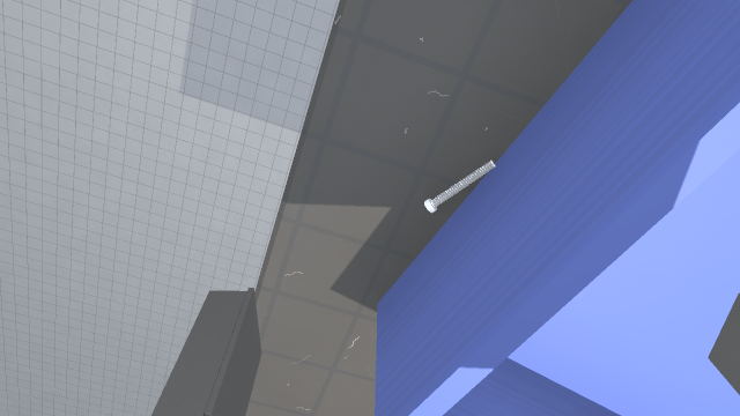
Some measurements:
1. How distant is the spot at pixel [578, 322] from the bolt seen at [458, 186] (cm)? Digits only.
7.8
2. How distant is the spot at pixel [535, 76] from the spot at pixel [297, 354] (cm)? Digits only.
14.2
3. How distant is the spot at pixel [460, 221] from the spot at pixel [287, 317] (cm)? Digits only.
8.2
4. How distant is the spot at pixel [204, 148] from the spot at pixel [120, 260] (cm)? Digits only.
43.2
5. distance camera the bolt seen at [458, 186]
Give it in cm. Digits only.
15.6
